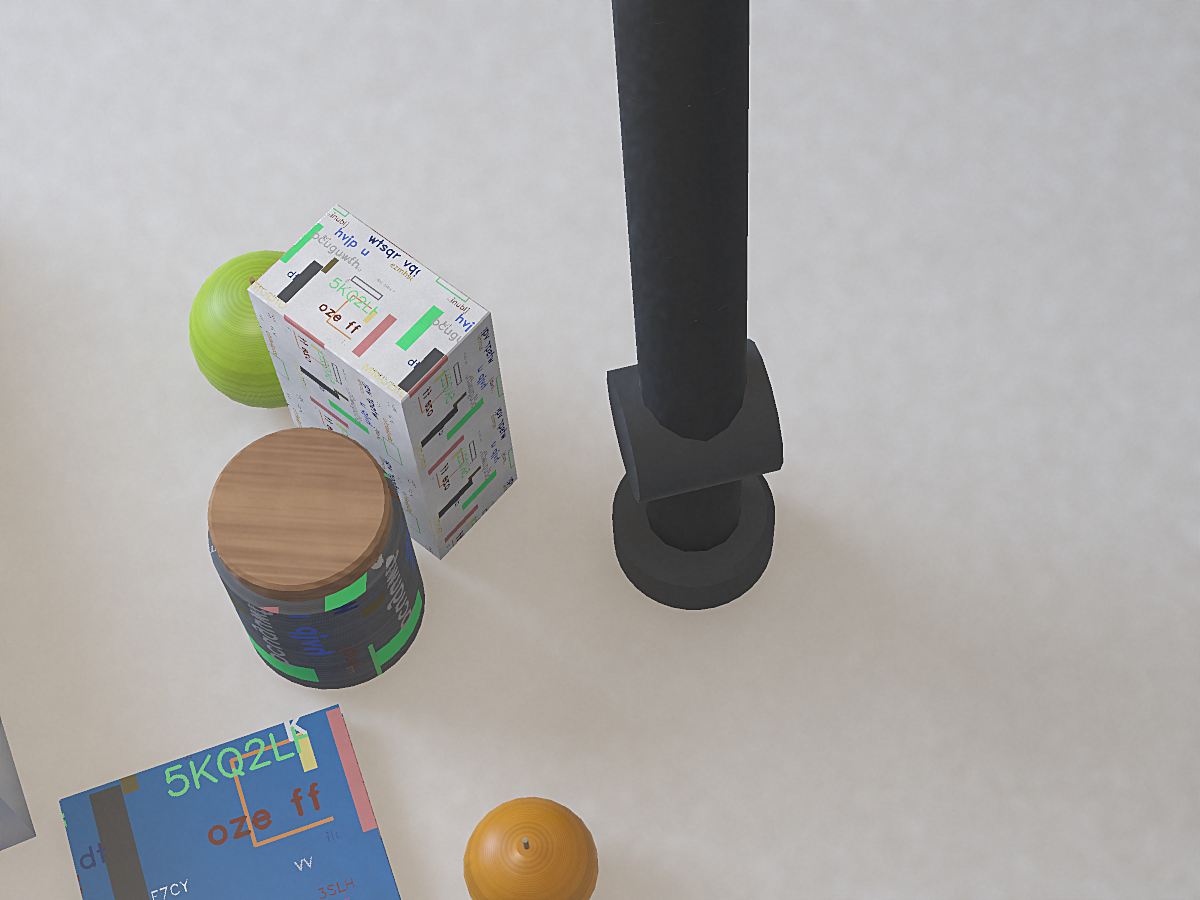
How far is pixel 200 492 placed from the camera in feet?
3.40

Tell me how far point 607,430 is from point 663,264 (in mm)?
275

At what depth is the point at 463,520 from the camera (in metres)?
1.01

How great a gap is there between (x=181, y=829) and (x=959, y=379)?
0.44 meters

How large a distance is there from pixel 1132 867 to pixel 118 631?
48.9 cm

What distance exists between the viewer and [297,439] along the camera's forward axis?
919 millimetres

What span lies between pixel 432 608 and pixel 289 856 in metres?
0.14

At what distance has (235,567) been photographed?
89.2 cm

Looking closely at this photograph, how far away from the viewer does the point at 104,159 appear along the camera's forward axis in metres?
1.14

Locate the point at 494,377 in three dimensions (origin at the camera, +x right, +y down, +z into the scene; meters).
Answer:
(-0.048, -0.033, 0.938)

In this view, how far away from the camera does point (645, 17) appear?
668mm

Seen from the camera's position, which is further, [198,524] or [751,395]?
[198,524]

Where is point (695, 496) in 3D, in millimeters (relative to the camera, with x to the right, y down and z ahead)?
(43, 21, 923)

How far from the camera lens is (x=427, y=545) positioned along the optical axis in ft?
3.32

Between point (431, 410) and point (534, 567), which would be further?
point (534, 567)

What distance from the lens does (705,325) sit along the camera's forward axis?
80.8 cm

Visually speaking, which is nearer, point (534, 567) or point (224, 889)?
point (224, 889)
